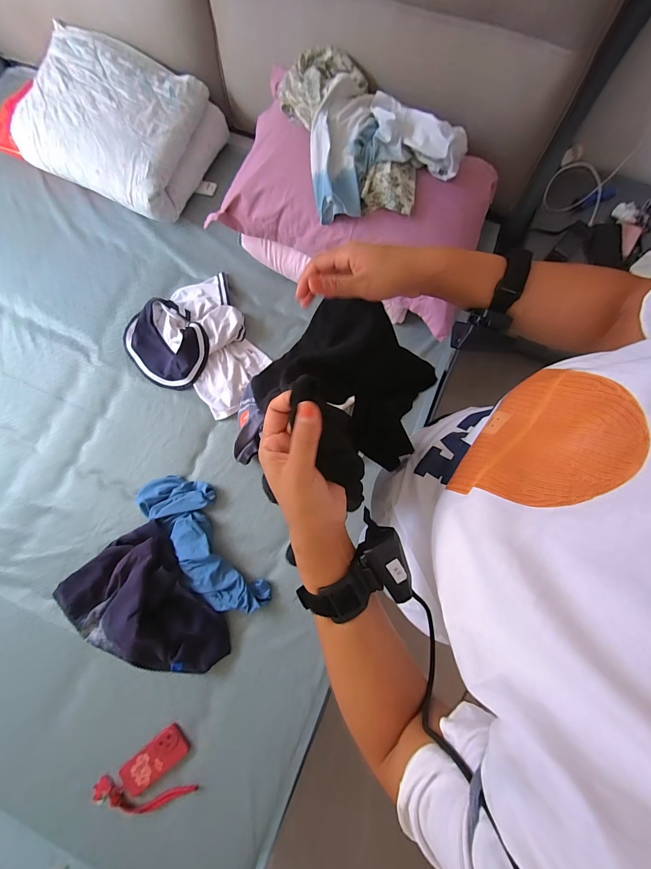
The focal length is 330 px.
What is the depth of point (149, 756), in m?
0.826
